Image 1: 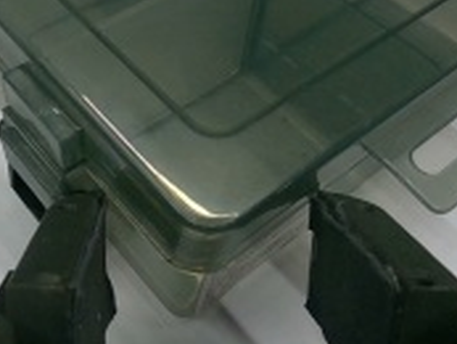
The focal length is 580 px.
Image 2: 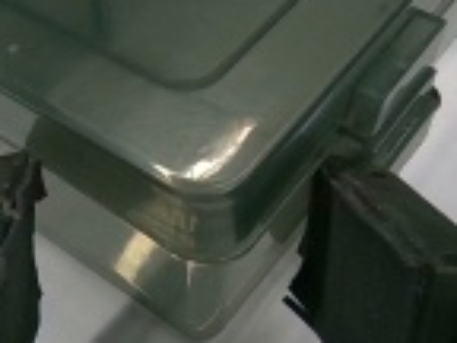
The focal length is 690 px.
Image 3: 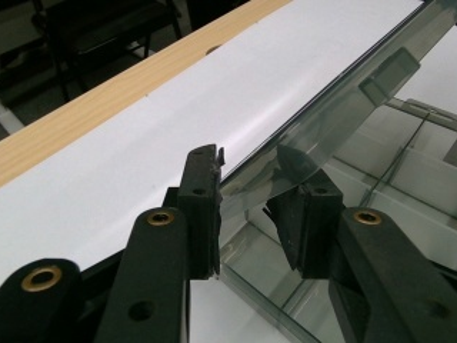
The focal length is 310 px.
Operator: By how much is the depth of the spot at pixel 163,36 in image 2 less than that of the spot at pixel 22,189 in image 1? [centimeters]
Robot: 3.3 cm
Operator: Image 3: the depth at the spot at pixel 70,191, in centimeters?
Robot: 26.7 cm
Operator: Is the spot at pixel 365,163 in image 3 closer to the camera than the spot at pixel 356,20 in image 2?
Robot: nope
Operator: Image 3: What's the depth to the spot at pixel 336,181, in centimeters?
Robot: 21.2 cm
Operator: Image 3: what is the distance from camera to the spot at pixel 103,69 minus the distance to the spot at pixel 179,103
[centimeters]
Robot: 127.9 cm
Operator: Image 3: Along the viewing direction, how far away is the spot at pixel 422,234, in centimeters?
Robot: 19.0 cm
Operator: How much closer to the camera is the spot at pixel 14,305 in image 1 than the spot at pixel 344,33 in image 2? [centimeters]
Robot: 3.0 cm
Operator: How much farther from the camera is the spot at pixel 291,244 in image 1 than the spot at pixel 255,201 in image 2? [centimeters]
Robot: 5.5 cm
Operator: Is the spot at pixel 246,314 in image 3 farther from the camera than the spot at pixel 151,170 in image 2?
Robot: yep
